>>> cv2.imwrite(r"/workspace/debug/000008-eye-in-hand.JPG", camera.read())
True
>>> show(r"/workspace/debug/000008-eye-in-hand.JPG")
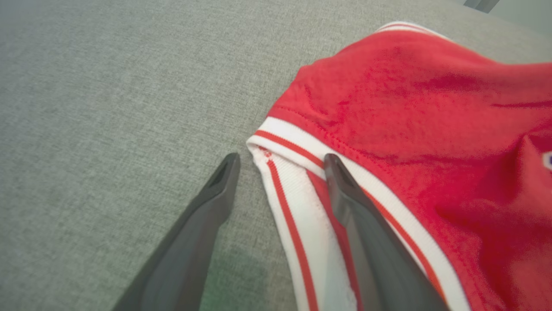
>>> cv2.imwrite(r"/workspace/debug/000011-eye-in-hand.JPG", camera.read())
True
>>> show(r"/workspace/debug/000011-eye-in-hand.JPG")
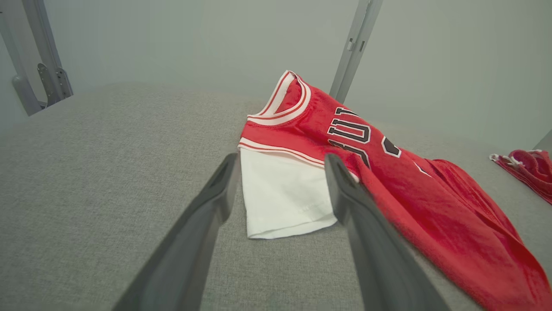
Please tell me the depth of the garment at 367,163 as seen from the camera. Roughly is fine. 26 centimeters
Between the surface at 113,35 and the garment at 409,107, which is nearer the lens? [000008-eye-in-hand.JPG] the garment at 409,107
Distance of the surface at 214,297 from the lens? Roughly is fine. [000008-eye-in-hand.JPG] 8 centimeters
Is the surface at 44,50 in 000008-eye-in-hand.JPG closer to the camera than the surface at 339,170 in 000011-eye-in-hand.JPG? no
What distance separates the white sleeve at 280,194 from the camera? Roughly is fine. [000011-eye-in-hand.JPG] 23 centimeters
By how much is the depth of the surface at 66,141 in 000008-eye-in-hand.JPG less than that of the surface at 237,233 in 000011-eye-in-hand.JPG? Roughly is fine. 9 centimeters
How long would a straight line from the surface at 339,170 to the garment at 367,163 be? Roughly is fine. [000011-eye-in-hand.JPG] 19 centimeters
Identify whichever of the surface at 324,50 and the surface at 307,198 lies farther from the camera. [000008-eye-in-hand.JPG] the surface at 324,50
